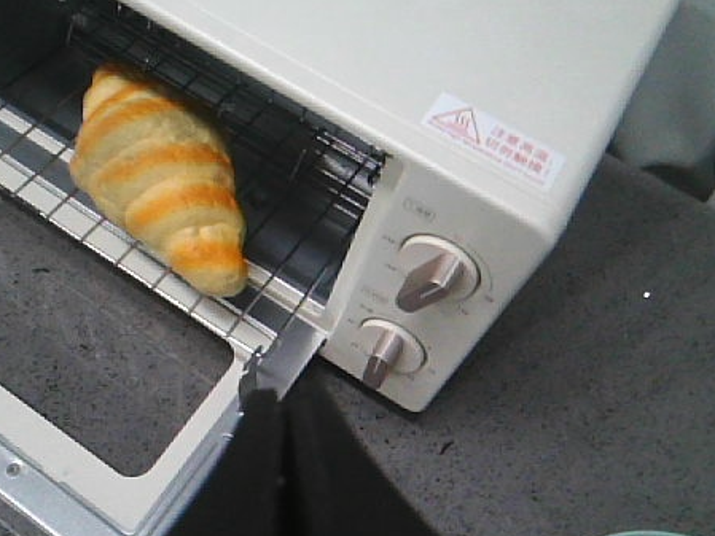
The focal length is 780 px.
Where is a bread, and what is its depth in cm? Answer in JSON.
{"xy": [150, 163], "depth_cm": 38.2}
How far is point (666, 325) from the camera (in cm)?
53.3
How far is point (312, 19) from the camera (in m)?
0.335
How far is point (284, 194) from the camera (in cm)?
49.4
